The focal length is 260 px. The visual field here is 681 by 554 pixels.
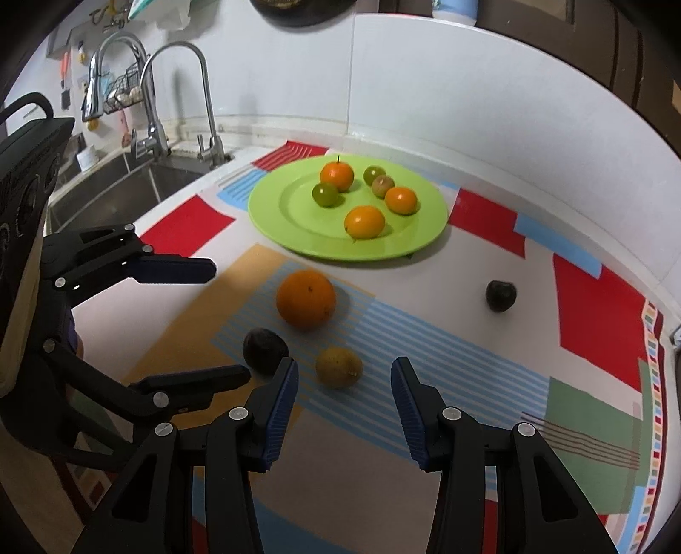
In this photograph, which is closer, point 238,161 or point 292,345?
point 292,345

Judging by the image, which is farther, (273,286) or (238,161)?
(238,161)

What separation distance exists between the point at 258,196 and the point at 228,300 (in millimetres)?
134

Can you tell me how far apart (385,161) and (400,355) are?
0.918ft

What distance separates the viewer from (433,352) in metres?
0.180

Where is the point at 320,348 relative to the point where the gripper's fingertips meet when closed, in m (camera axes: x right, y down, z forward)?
(-0.018, 0.002, 0.049)

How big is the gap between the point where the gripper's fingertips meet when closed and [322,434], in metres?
0.052

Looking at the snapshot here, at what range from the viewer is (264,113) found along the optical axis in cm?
39.4

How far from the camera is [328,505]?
4.45 inches

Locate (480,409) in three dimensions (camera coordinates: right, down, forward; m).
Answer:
(0.094, 0.080, 0.151)

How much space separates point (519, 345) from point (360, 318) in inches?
5.45

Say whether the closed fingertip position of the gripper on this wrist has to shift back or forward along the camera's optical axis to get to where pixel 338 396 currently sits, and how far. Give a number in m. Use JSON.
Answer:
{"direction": "forward", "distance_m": 0.028}

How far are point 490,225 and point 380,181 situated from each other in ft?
0.480

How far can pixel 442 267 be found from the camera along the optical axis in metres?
0.236

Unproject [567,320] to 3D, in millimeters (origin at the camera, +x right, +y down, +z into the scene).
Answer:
(234, 29, 200)

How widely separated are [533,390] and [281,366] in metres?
0.189

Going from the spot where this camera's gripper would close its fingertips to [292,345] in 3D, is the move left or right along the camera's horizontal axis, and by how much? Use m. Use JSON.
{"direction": "left", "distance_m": 0.037}

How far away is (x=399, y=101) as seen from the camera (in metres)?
0.283

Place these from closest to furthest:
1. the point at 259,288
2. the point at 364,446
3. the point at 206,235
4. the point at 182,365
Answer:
the point at 364,446 → the point at 182,365 → the point at 259,288 → the point at 206,235

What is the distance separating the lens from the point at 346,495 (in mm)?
117

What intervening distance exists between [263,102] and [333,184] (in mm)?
292

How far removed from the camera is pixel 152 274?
12.8cm

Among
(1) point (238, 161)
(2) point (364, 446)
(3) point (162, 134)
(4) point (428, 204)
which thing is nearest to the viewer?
(2) point (364, 446)

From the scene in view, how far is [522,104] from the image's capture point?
199 mm

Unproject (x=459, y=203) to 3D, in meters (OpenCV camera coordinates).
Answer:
(0.147, -0.115, 0.299)

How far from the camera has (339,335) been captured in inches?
7.33

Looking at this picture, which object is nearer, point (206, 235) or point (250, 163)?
point (206, 235)
